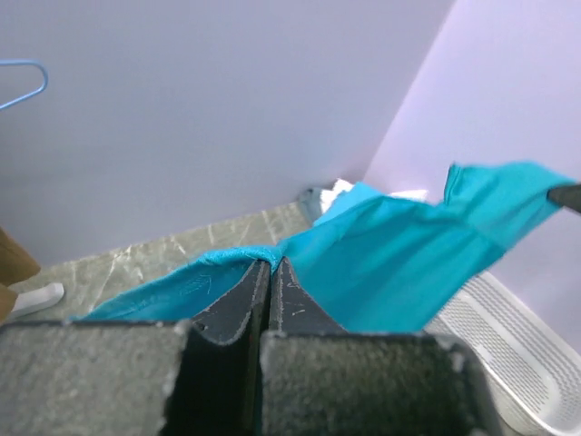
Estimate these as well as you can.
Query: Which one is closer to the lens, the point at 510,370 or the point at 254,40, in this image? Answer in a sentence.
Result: The closer one is the point at 254,40.
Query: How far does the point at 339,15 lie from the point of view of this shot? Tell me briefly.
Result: Depth: 62.1 cm.
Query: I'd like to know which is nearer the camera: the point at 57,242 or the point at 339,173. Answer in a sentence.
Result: The point at 57,242 is closest.
